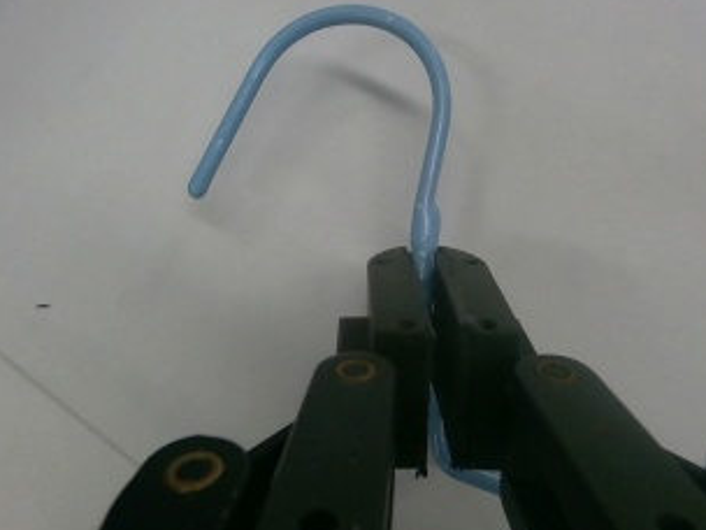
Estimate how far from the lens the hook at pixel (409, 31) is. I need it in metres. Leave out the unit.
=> 0.128
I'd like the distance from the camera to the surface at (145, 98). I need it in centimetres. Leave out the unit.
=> 14.3
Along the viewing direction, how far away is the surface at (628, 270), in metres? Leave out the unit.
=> 0.118
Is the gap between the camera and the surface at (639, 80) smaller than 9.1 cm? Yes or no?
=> No
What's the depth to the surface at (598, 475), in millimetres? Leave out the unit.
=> 52
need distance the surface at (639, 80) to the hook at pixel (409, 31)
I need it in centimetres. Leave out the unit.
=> 6.0
